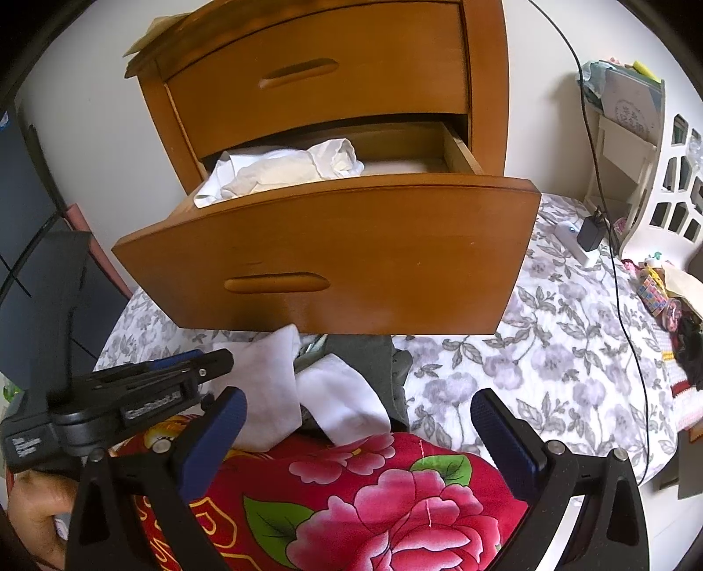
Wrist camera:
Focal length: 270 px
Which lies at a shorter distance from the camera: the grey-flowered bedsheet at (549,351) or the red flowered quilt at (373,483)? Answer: The red flowered quilt
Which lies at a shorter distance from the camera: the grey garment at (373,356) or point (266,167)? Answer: Point (266,167)
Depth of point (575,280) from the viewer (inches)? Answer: About 15.0 in
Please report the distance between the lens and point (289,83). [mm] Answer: About 225 mm
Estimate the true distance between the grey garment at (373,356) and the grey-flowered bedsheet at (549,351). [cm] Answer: About 26.5 cm
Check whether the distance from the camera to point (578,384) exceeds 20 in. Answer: No
